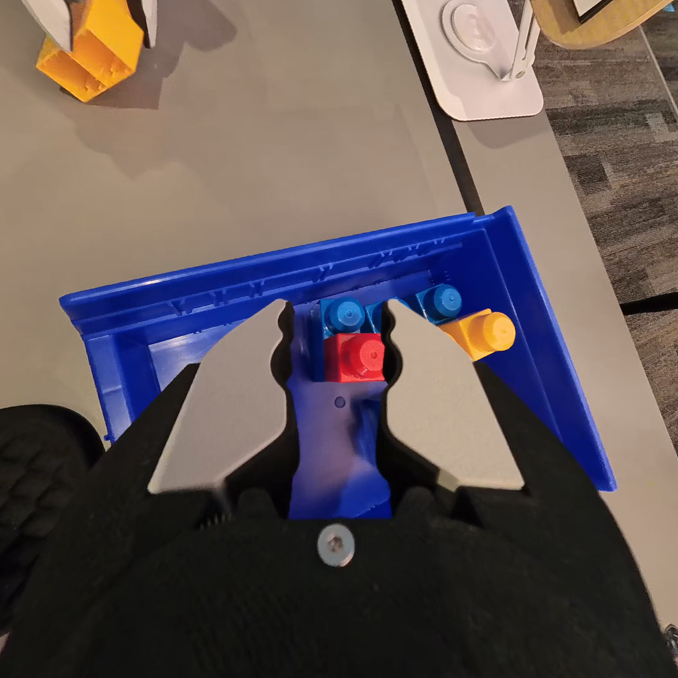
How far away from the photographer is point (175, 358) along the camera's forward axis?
0.248 meters

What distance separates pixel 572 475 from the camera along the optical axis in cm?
6.5

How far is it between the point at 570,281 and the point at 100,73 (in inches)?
19.25

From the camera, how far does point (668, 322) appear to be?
1.506 meters

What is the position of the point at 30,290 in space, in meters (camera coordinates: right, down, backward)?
(-0.218, -0.035, -0.227)

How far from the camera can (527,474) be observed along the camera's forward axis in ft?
0.216

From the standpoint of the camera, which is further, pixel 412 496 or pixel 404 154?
pixel 404 154

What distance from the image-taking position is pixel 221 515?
2.67 inches

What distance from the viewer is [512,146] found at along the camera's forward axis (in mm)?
377

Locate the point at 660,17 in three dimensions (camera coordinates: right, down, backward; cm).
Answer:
(201.5, -202.1, -187.6)

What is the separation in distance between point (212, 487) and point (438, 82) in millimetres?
452

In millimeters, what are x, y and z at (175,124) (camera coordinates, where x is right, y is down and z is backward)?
(-140, -185, -266)

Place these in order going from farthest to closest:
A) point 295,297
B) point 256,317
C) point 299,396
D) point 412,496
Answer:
point 299,396
point 295,297
point 256,317
point 412,496

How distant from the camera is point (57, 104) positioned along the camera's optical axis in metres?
0.242

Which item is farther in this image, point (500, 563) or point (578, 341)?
point (578, 341)

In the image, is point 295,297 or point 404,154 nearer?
point 295,297

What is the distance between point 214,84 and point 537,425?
362mm

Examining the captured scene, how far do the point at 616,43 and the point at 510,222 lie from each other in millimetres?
2589

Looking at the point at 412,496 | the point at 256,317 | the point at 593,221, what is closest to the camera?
the point at 412,496

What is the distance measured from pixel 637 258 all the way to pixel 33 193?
2.105m

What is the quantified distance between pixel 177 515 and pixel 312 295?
216 mm

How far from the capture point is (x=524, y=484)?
64mm

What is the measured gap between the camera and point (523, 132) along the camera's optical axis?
385 mm
